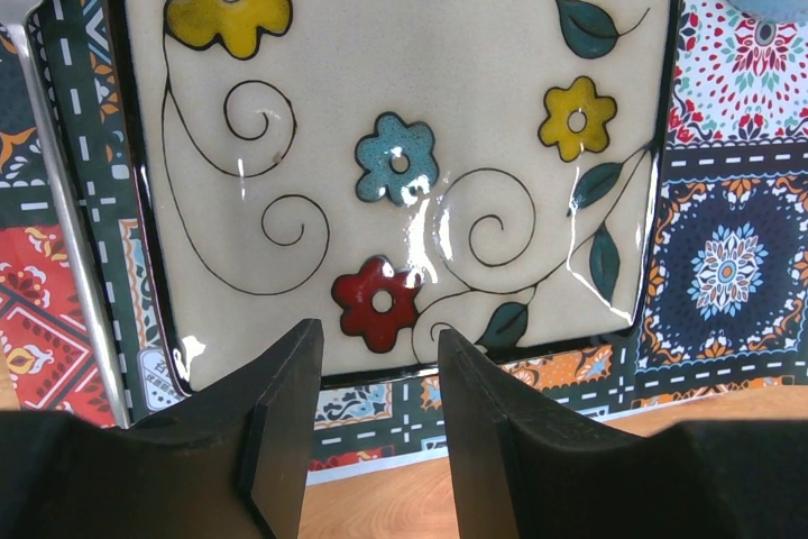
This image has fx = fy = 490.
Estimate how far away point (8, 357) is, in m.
0.185
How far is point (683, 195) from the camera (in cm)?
23.8
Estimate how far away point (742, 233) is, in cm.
25.2
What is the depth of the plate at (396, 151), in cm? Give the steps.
Actual size ≈ 21.3 cm
Edge pixels: (140, 195), (655, 195)
Apparent size = 655 - 140 = 515 px
Distance = focal length · actual size / apparent size = 490 · 21.3 / 515 = 20.3 cm
